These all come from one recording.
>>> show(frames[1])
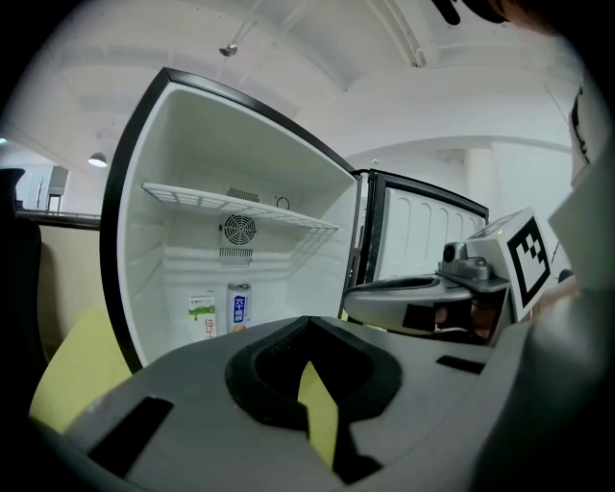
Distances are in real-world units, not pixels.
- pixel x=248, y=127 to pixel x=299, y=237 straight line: 317 millimetres
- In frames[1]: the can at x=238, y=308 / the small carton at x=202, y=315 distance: 69 millimetres
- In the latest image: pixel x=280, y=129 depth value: 173 millimetres
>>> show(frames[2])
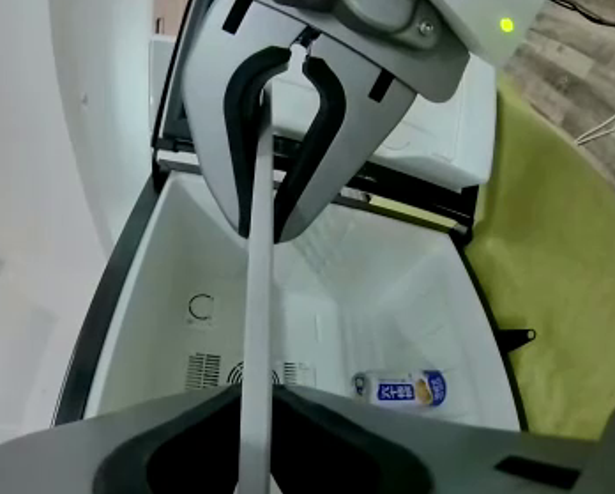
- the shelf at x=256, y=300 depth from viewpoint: 99 millimetres
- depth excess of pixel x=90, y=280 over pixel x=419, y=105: 1715 millimetres
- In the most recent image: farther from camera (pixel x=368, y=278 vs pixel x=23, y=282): pixel x=23, y=282
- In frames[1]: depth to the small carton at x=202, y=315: 212 millimetres
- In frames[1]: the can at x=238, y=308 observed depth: 252 millimetres
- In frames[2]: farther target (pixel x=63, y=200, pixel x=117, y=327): pixel x=63, y=200
